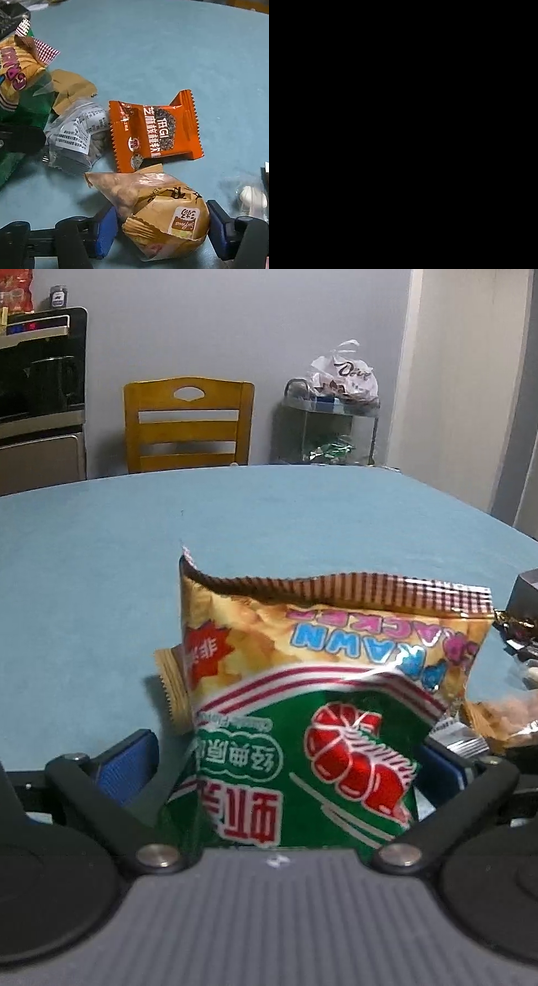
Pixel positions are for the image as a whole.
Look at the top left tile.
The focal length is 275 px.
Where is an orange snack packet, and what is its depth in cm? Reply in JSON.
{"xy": [154, 132], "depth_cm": 20.5}
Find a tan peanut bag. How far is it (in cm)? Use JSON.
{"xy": [158, 213], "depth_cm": 11.9}
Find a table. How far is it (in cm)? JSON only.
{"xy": [231, 66], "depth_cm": 35.0}
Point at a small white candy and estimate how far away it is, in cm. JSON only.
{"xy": [253, 198], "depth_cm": 18.5}
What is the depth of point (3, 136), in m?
0.150
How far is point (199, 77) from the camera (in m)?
0.323
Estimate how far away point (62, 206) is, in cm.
18.2
